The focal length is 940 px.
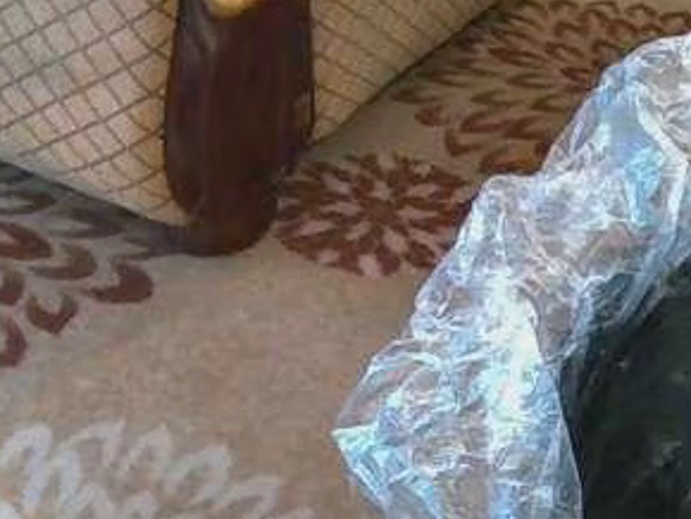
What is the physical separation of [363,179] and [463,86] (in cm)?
25.6

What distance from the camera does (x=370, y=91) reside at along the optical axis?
1.04m

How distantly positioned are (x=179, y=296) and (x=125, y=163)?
12.7 centimetres

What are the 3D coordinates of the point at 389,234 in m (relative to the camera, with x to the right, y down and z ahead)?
(0.046, -0.022, 0.921)

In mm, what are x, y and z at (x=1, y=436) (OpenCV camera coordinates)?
(-250, 132, 707)

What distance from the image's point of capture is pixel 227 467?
68.1 centimetres

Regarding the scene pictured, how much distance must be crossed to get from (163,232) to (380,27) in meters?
0.31

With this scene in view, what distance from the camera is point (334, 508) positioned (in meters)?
0.65

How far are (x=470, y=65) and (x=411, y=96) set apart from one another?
12.7 cm

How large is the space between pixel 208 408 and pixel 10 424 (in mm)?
144

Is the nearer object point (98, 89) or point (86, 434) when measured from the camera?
point (86, 434)

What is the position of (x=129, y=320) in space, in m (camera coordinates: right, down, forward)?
(-0.179, 0.054, 0.815)

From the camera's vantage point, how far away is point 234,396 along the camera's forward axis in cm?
74.1

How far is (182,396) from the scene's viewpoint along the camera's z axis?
742mm

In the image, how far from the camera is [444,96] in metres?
1.16

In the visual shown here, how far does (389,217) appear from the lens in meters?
0.94

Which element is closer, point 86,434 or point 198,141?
point 86,434

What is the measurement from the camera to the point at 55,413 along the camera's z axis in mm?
725

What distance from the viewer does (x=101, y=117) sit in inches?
30.61

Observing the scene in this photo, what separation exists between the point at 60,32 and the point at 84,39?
24 mm
